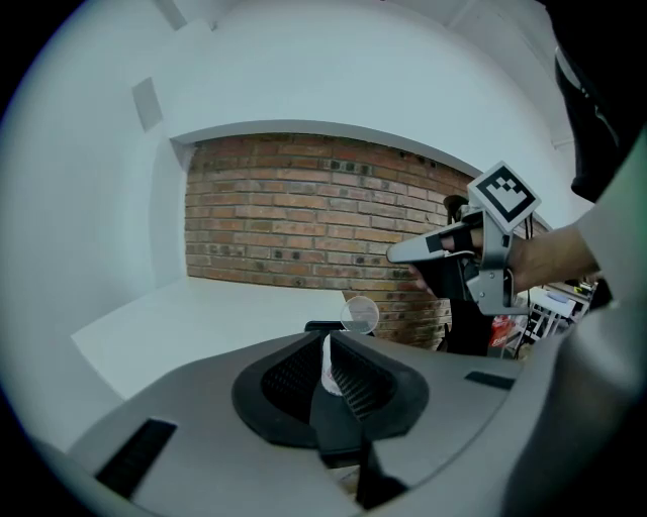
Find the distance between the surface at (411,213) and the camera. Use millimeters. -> 657 mm
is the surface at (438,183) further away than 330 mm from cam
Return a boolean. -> true
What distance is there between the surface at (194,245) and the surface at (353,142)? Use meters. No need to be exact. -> 0.89 m
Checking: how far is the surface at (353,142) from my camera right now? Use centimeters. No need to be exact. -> 58 cm
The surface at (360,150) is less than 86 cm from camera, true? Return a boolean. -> true
